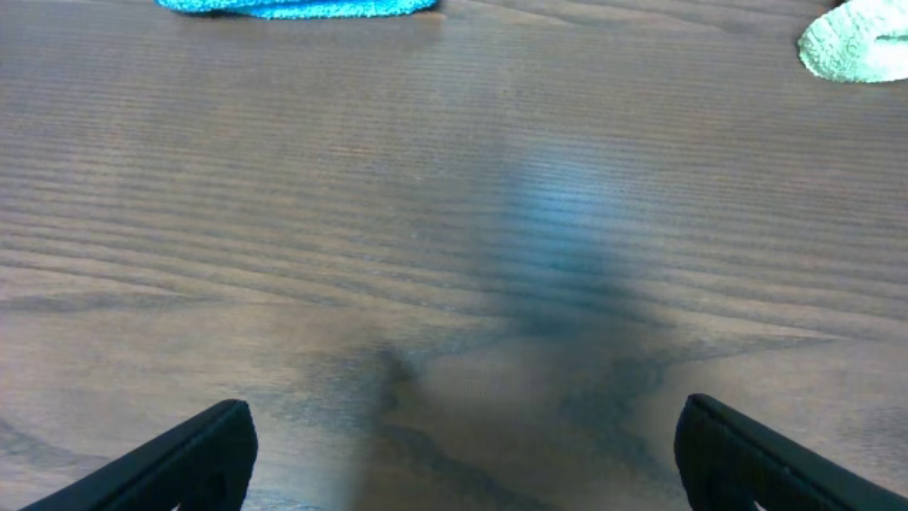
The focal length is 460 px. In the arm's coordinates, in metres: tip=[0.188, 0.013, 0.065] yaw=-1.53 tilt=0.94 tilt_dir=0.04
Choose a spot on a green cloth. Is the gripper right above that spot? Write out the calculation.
Green cloth: at (853, 43)
Where the gripper would land: (451, 450)
Offset right in the image ≈ 0.206 m
Offset up in the image ≈ 0.197 m
Image right, in the arm's axes = (cos(yaw), sin(yaw)) = (cos(-1.53), sin(-1.53)) = (0.041, -0.999)
Image up, in the arm's axes = (-sin(yaw), cos(yaw)) = (0.999, 0.041)
Move = offset right · image right + offset up · image up = 0.206 · (0.041, -0.999) + 0.197 · (0.999, 0.041) = (0.205, -0.198) m
Goal = tip + move = (0.188, 0.013) + (0.205, -0.198) = (0.393, -0.185) m
Distance to move = √(0.205² + (-0.198)²) = 0.285 m
Lined up (within 0.02 m)? 0.285 ≥ 0.02, so no
